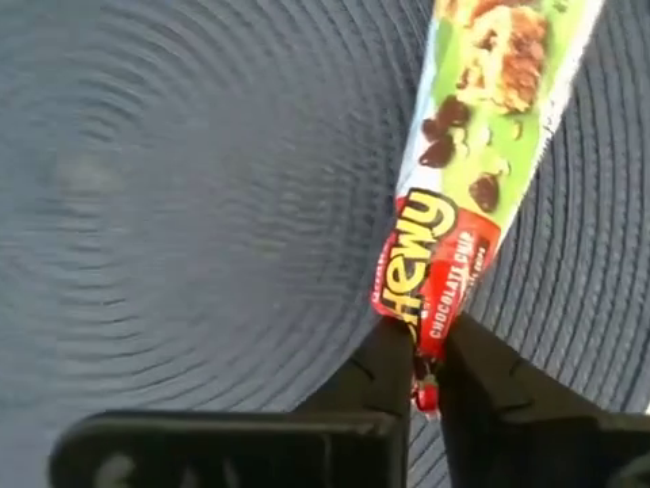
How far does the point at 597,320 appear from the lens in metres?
0.126

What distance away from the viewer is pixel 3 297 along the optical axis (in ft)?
0.424

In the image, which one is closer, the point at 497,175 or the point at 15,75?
the point at 497,175

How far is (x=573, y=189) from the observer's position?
0.126 m

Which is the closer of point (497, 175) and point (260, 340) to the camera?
point (497, 175)

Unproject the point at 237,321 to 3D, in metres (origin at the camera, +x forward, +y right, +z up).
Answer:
(0.128, -0.025, -0.022)

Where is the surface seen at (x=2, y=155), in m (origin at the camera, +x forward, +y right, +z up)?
(0.130, -0.089, 0.025)

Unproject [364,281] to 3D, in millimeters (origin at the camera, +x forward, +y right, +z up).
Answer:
(127, 12, -11)

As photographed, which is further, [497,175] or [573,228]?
[573,228]

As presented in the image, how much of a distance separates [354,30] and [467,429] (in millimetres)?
111

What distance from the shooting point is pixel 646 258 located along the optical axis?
12.6 cm

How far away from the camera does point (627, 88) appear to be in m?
0.127

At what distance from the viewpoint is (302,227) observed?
0.419 feet

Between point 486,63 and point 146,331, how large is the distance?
0.367ft

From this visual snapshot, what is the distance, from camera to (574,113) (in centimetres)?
12.7

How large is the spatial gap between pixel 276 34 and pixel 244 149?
1.38 inches

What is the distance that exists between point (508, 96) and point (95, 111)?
11.1cm

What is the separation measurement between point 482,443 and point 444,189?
50mm

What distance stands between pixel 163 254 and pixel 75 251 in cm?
2.4

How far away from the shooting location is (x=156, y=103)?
0.424ft

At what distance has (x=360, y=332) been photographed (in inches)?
4.99
